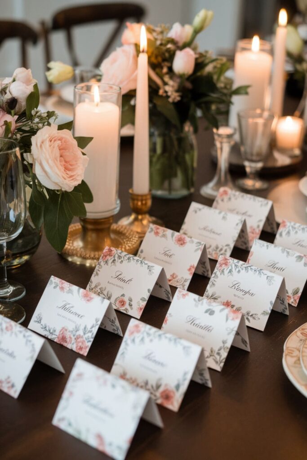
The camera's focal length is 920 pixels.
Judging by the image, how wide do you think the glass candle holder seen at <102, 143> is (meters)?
0.06
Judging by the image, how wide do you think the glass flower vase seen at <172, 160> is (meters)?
0.07
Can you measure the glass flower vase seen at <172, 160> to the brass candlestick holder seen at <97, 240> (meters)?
0.22
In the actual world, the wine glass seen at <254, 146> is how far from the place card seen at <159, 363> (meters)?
0.56
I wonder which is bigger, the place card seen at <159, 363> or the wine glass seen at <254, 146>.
wine glass
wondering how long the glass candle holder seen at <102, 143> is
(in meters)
0.17
